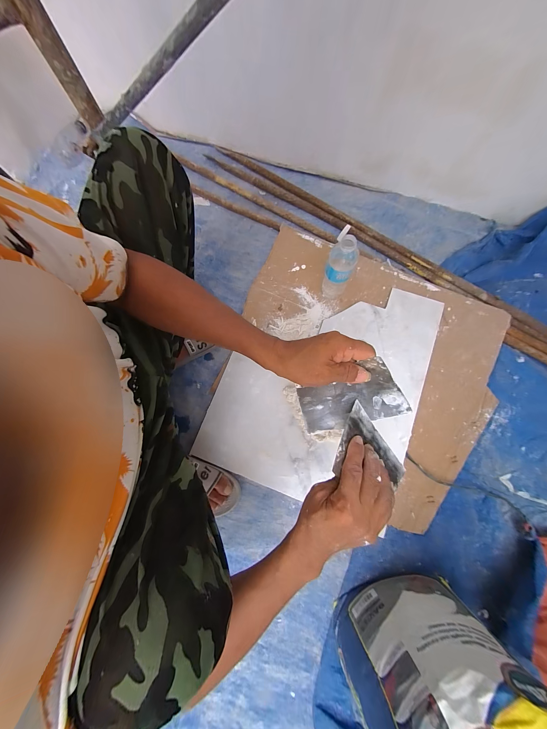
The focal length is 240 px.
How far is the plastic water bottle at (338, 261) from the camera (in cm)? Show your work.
Edges: (349, 232), (327, 298)
Actual span ≈ 16.5 cm
Apparent span = √((349 − 327)² + (298 − 232)²) = 70 px
Depth = focal length × actual span / apparent span = 240 × 16.5 / 70 = 56.6 cm
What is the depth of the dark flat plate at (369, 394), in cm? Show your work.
Edges: (302, 414), (397, 384)
Actual span ≈ 13.6 cm
Apparent span = √((397 − 302)² + (414 − 384)²) = 100 px
Depth = focal length × actual span / apparent span = 240 × 13.6 / 100 = 32.6 cm
